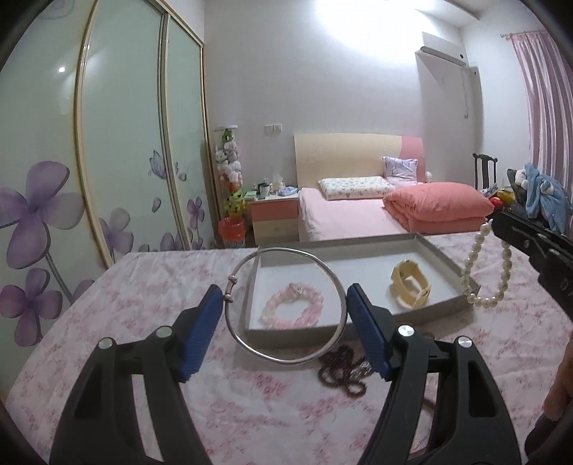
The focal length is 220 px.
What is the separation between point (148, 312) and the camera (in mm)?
284

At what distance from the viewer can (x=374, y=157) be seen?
207.0 centimetres

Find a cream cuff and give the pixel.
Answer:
(412, 286)

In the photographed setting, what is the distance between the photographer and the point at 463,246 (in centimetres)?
38.8

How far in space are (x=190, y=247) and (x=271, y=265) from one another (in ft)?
4.62

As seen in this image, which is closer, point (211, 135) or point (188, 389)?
point (188, 389)

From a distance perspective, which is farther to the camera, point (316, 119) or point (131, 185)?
point (316, 119)

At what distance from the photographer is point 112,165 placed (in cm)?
78.2

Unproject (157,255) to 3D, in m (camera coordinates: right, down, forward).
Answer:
(-0.313, 0.053, 0.470)

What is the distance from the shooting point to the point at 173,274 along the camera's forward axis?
1.276 feet

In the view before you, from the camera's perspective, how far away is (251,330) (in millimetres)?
214

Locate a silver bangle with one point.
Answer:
(286, 304)

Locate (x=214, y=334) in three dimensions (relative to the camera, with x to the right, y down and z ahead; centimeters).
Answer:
(-9.0, 12.9, 24.9)

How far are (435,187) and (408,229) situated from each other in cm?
36.2

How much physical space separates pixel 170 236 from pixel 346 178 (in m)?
1.65

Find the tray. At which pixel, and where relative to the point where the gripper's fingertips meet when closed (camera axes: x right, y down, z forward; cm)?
[444, 266], offset (27.6, 2.3, 17.6)

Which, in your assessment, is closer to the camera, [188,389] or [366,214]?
[188,389]

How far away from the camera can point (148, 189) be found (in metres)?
1.12

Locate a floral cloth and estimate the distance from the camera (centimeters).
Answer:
(224,414), 14.8 centimeters

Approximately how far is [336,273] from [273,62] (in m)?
2.32

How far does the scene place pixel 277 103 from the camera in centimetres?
194.5
